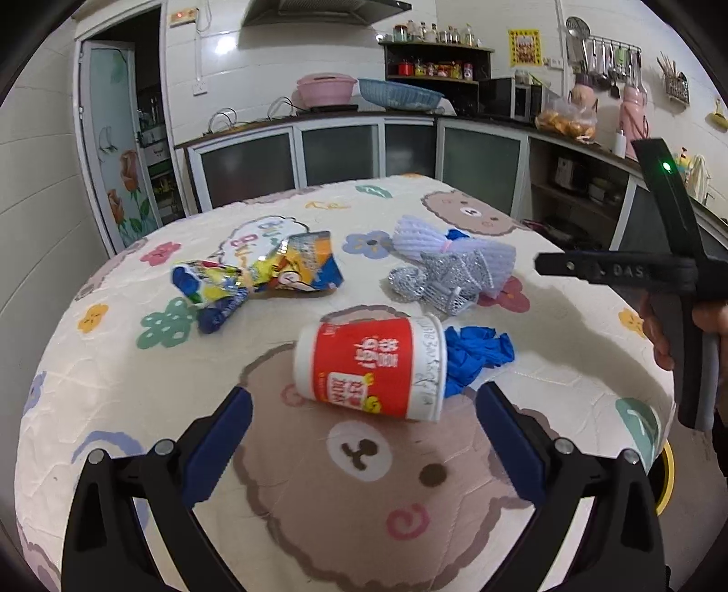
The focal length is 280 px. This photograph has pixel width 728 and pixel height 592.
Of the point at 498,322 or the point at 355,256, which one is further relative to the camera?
the point at 355,256

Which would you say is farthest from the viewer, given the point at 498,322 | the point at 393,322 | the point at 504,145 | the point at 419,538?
the point at 504,145

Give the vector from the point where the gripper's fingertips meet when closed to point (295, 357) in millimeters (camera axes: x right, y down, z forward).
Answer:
(-40, -7, 35)

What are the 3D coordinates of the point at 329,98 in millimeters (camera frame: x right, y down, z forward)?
(-194, -1216, 1258)

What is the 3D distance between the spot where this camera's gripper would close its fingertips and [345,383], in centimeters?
2.8

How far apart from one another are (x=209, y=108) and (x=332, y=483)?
1.910 m

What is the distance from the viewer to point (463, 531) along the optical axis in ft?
0.364

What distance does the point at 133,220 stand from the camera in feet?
4.977

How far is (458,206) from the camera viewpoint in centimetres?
49.7

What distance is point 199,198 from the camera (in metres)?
1.046

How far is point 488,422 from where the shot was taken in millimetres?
94

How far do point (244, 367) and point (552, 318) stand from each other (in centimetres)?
30.1

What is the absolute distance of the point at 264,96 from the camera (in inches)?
50.94

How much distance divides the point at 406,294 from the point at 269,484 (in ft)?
0.655

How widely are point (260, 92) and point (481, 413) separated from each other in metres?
1.947

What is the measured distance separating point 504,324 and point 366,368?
0.162 metres

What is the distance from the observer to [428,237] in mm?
305

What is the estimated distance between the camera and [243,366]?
0.693ft

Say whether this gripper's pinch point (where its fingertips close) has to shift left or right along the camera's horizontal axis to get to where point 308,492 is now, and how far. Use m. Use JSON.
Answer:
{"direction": "left", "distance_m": 0.031}

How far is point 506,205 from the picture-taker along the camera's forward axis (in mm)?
1231

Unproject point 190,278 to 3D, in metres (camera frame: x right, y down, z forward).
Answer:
(-0.150, -0.028, 0.211)

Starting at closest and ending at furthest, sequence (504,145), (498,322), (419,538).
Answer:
1. (419,538)
2. (498,322)
3. (504,145)

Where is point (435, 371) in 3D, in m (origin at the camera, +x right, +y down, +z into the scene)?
(0.040, 0.033, 0.149)

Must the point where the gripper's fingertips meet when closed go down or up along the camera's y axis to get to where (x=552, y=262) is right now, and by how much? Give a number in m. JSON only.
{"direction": "up", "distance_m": 0.071}

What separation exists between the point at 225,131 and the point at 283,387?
4.074ft

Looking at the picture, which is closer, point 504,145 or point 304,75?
point 504,145

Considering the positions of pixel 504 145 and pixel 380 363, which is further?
pixel 504 145
